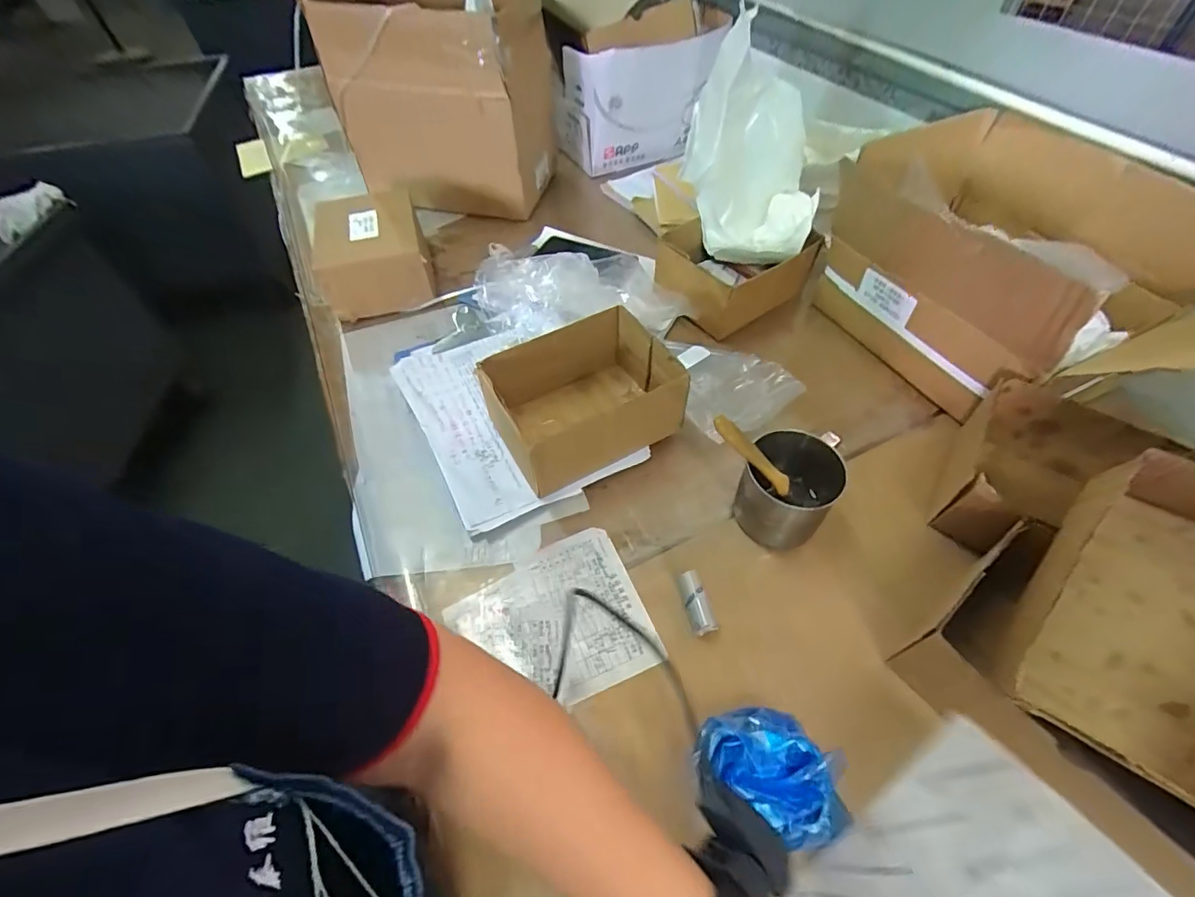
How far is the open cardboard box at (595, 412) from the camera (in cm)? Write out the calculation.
Edge pixels: (500, 435), (670, 352)
Physical size ≈ 21.8 cm
Size in the image = √((670 - 500)² + (435 - 352)²) = 189 px
Focal length ≈ 510 px
Depth = focal length · physical size / size in the image = 510 · 21.8 / 189 = 58.8 cm
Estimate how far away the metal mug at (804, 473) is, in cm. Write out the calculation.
Edge pixels: (812, 434), (763, 547)
Physical size ≈ 12.4 cm
Size in the image = √((812 - 763)² + (547 - 434)²) = 123 px
Depth = focal length · physical size / size in the image = 510 · 12.4 / 123 = 51.4 cm
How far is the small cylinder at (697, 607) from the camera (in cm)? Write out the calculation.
Edge pixels: (684, 571), (707, 635)
Physical size ≈ 6.3 cm
Size in the image = √((707 - 684)² + (635 - 571)²) = 68 px
Depth = focal length · physical size / size in the image = 510 · 6.3 / 68 = 47.2 cm
